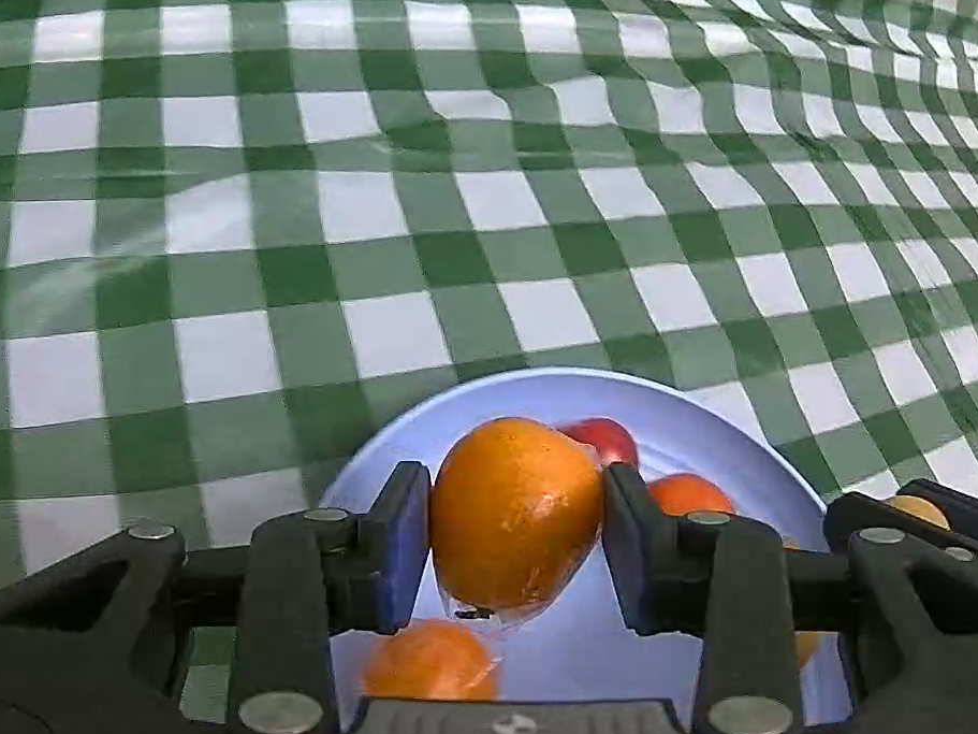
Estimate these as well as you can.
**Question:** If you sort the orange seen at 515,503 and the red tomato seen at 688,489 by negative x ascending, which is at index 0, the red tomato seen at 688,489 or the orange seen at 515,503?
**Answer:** the red tomato

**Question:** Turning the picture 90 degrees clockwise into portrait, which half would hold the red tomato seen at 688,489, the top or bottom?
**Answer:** bottom

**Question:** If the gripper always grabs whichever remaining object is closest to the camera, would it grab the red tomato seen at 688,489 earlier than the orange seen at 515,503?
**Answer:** no

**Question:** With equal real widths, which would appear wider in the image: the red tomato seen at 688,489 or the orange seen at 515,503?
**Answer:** the orange

